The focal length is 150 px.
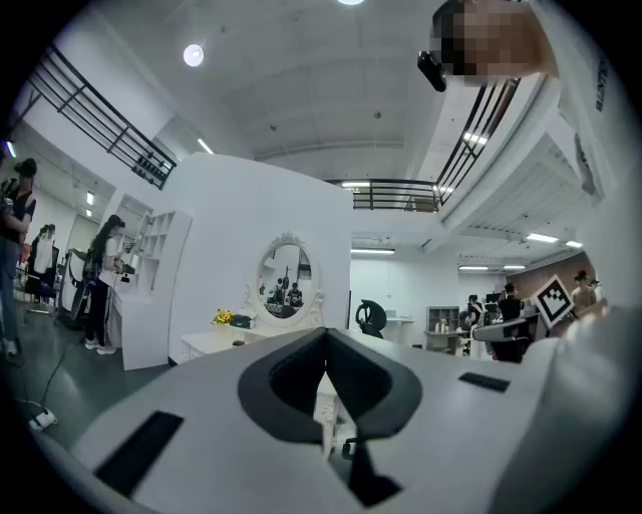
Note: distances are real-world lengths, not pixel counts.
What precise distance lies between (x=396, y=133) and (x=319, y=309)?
533.4 cm

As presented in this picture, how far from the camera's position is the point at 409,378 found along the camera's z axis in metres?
0.05

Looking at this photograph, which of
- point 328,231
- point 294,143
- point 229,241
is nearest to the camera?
point 328,231

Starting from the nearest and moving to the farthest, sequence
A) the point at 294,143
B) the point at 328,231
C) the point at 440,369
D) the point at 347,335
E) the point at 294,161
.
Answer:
the point at 440,369 < the point at 347,335 < the point at 328,231 < the point at 294,143 < the point at 294,161

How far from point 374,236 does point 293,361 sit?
326.9cm

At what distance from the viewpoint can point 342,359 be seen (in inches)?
3.35

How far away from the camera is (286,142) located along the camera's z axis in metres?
4.28

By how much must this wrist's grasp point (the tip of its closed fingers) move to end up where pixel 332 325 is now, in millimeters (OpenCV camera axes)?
(57, 422, 871)

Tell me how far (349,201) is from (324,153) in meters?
4.56

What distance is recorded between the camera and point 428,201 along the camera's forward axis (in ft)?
9.42

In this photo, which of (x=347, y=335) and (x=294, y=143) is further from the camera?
(x=294, y=143)

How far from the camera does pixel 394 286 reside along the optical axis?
3.46 meters

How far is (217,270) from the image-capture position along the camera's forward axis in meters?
1.30

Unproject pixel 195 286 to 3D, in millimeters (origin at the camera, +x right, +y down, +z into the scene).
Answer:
(-1349, 320, 1308)

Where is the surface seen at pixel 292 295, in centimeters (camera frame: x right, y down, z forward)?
(-22.6, 29.2, 109.1)

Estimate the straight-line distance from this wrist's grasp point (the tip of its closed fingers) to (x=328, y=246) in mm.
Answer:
1047

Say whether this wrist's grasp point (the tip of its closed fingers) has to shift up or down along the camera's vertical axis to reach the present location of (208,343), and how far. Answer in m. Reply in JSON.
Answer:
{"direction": "down", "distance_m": 0.477}

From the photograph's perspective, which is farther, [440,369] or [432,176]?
[432,176]

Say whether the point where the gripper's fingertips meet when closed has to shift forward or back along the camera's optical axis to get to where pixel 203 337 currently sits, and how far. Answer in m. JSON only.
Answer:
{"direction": "forward", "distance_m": 0.658}

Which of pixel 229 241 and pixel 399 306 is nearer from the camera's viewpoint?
pixel 229 241

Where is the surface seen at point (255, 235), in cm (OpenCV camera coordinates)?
(-61.7, -19.1, 130.9)

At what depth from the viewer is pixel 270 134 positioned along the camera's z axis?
3.90m

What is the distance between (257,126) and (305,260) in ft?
16.54

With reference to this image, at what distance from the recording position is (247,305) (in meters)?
1.08

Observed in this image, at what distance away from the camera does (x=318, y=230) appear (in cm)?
119.9

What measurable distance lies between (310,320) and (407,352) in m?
0.99

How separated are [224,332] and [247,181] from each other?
1.58 meters
